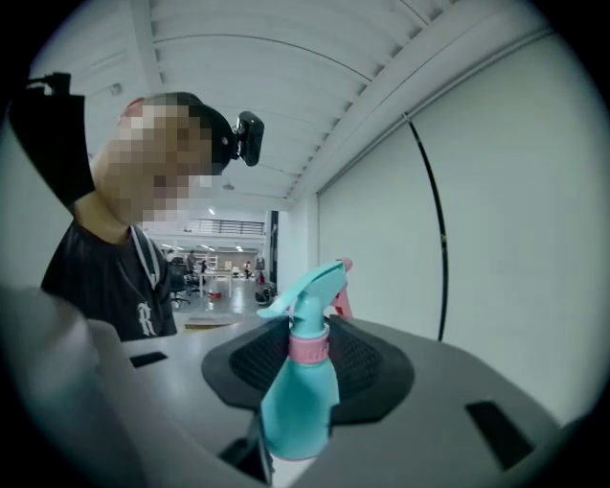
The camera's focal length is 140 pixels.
Seen from the camera, the point at (186, 297) lies at a depth of 362 cm.
From where the picture was taken, the point at (208, 236) is about 455 cm away.
Given the point at (415, 178) and the point at (281, 183), the farther one from the lens is the point at (281, 183).
Given the point at (397, 127) and the point at (306, 168), the farther one from the lens is the point at (306, 168).
The z-distance from the camera to the point at (235, 180) is 257 cm.
